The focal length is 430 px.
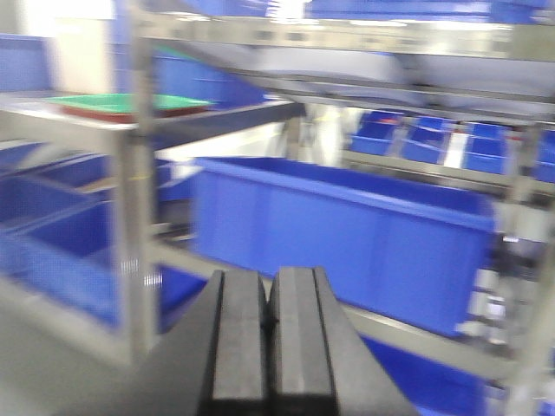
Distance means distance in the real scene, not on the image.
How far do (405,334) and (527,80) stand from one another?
0.40m

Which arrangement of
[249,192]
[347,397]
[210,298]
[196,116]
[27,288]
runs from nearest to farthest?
[347,397]
[210,298]
[249,192]
[196,116]
[27,288]

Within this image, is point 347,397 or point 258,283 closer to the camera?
point 347,397

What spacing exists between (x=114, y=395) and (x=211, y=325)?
0.082ft

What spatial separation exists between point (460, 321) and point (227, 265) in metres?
0.36

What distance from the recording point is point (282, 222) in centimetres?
67.3

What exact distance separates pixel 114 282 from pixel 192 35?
1.939 ft

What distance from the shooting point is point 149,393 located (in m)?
0.07

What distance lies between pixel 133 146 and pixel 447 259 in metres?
0.57

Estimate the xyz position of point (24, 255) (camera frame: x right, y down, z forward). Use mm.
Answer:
(-640, 175, 1142)

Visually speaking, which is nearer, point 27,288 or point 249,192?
point 249,192

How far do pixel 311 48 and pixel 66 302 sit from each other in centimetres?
89.8

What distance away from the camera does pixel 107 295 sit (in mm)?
1030

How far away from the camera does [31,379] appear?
38.87 inches

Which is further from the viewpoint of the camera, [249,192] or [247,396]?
[249,192]

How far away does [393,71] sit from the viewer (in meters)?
0.69

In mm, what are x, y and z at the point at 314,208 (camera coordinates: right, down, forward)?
(70, 29, 642)

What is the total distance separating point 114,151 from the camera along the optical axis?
0.83 meters

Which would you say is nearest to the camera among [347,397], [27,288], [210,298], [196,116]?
[347,397]

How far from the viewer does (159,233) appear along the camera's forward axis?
847 mm

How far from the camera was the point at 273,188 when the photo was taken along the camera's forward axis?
2.195ft

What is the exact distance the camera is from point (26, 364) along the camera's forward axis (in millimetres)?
1017

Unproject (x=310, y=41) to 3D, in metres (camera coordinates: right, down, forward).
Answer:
(0.061, -0.212, 0.616)
